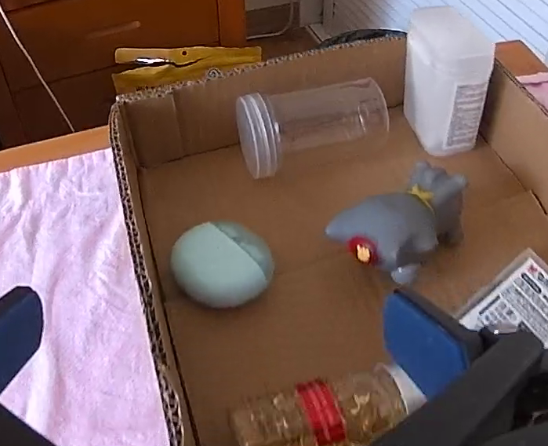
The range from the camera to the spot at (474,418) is 7.3 centimeters.
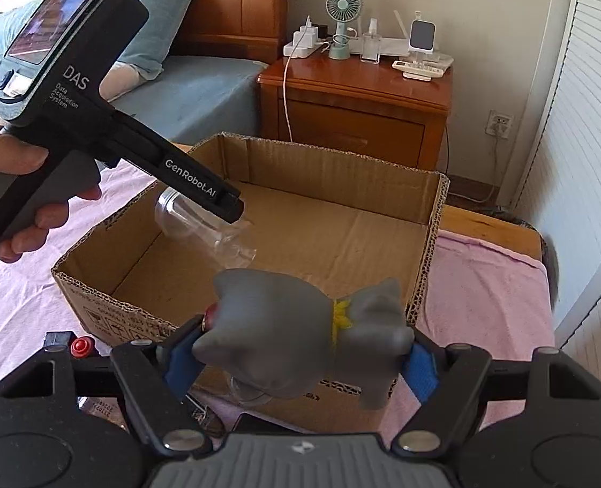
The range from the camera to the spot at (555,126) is 94.5 centimeters.
